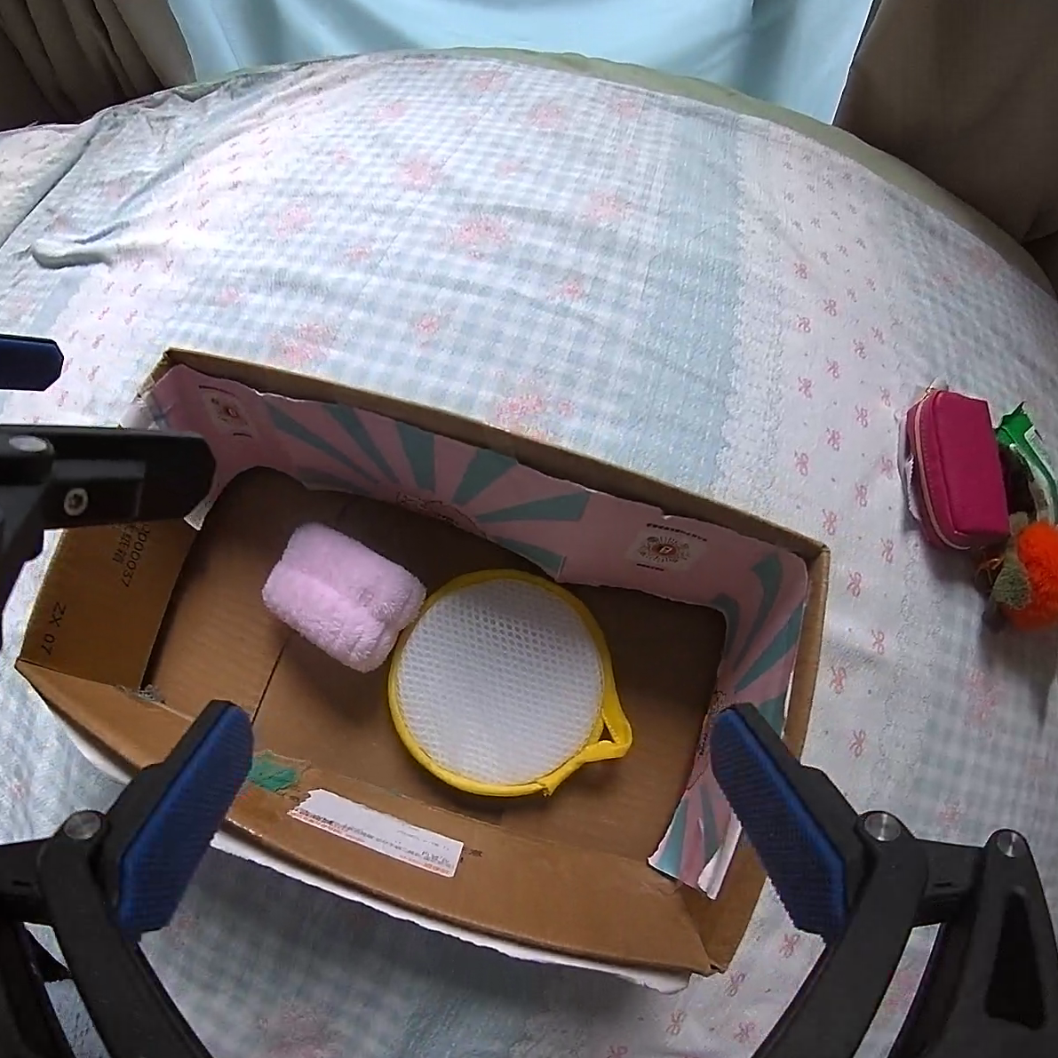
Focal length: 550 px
1. After a top-bottom mirror of this image, would the pink roll sit in the left or right half?
Left
2. Would the pink roll sit on the left once the photo is rotated through 180 degrees?
No
